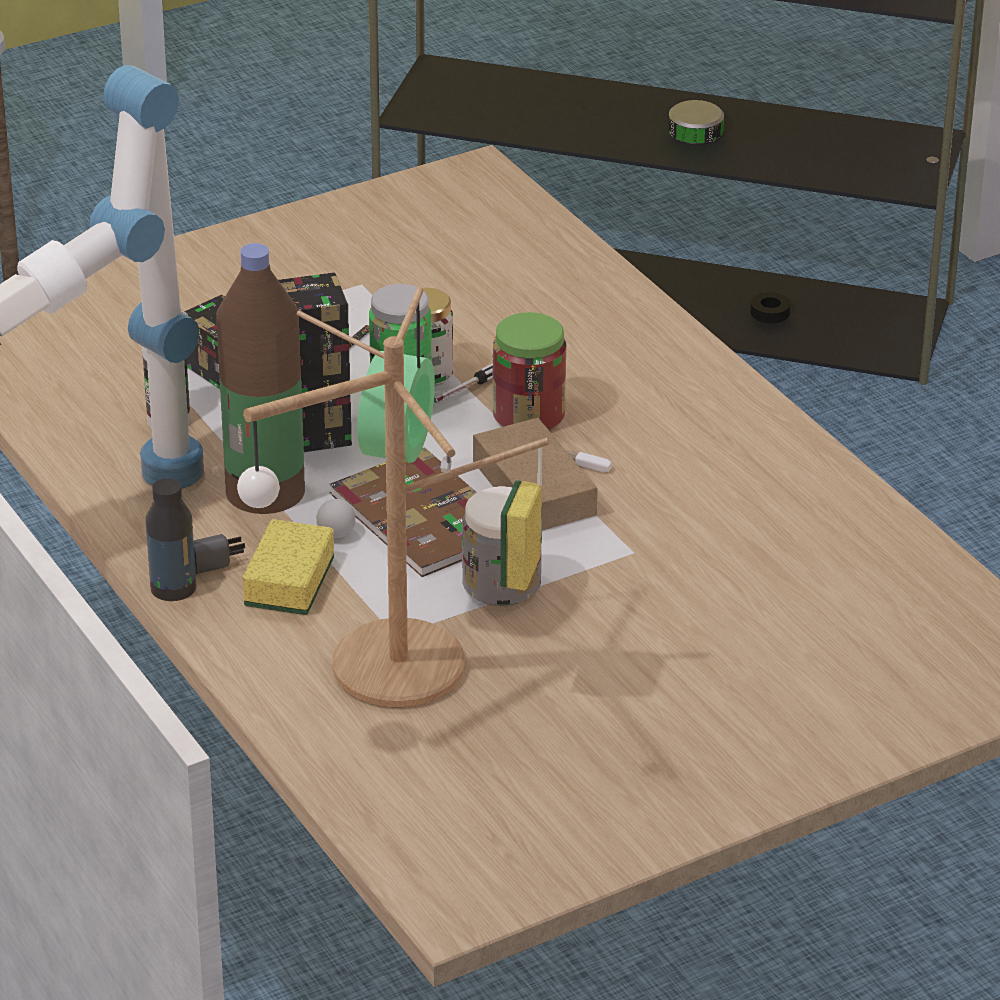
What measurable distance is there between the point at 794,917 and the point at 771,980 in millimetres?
117

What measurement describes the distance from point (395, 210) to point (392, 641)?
924 mm

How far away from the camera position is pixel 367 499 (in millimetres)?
3590

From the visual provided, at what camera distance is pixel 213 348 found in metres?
3.758

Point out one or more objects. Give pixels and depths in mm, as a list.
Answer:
- jar [529,370]: 3658 mm

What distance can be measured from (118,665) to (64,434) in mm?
937

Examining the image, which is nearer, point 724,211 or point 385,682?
point 385,682

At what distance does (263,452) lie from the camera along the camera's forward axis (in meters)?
3.540

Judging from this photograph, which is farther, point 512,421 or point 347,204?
point 347,204

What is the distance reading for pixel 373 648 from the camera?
11.074 ft

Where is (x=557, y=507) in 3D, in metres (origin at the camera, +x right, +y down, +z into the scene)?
(0.063, 0.008, 3.557)

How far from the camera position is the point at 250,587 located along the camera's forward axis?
3.437 m

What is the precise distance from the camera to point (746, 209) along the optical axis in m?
5.470

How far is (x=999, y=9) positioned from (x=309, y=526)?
2005mm

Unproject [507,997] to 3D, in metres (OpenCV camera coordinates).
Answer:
(0.009, 0.603, 3.963)

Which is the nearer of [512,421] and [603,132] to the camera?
[512,421]

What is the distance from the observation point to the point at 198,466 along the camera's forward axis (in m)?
3.624

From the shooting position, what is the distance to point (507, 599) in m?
3.445
